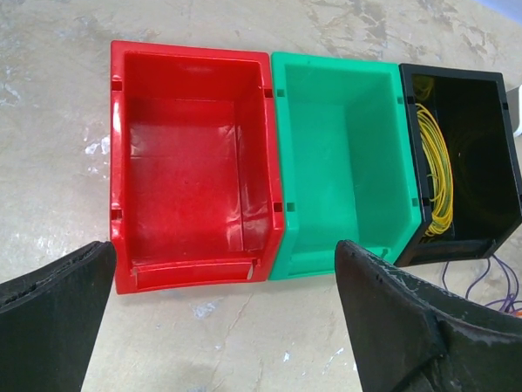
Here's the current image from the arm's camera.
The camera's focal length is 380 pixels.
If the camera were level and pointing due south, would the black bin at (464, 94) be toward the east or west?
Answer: west
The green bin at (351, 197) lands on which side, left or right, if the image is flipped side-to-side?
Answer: left
